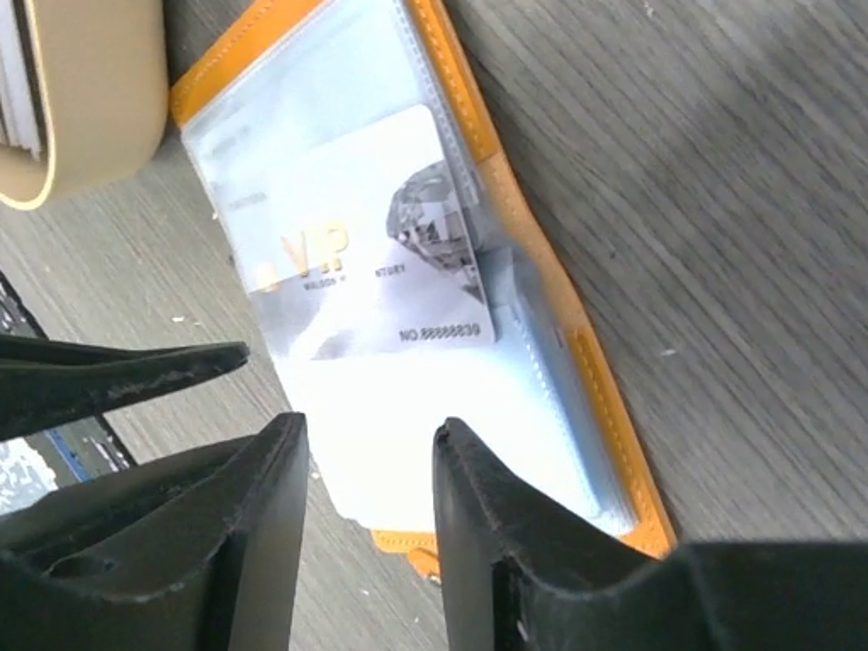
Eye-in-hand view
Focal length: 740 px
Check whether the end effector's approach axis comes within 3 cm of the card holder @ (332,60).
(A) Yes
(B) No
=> (B) No
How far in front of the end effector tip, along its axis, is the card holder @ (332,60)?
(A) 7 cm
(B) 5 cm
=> (A) 7 cm
